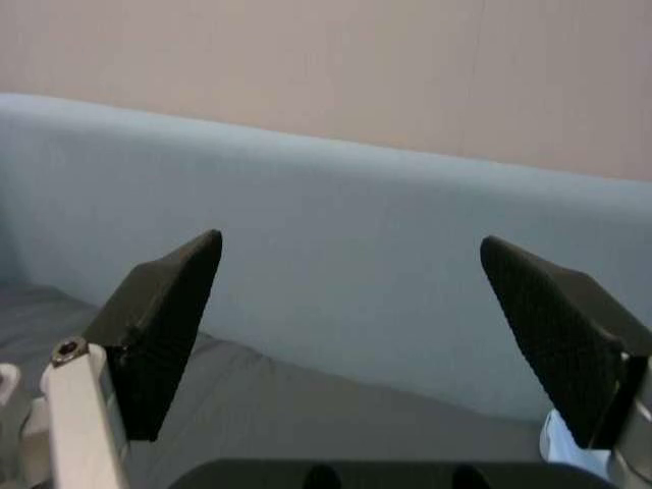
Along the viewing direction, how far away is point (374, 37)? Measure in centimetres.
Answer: 69.1
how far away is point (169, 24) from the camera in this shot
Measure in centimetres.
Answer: 76.3
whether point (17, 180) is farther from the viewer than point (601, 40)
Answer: yes
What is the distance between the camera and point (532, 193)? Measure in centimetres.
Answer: 60.2
